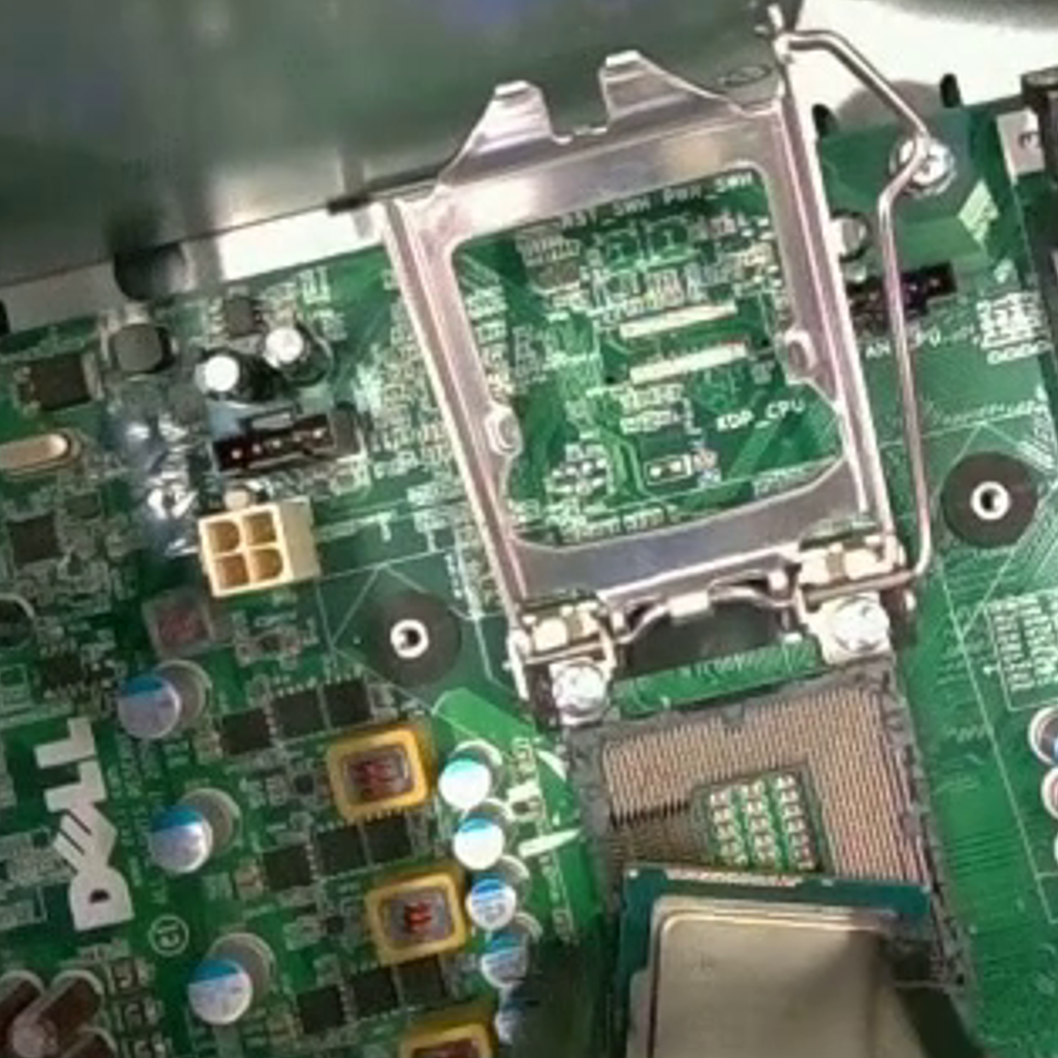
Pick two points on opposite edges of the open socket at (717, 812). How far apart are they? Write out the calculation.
Actual span ≈ 4.1 cm
Edges: (593, 838), (916, 773)
Apparent span = sqrt((916 - 593)^2 + (838 - 773)^2) = 329 px
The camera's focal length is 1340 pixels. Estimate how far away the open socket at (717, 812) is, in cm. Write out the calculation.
Distance = focal length * actual span / apparent span = 1340 * 4.1 / 329 = 16.7 cm
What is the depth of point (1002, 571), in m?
0.168
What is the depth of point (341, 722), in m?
0.167
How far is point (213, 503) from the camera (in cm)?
16.8
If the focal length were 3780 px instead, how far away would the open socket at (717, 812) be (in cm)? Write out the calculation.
Distance = focal length * actual span / apparent span = 3780 * 4.1 / 329 = 47.1 cm
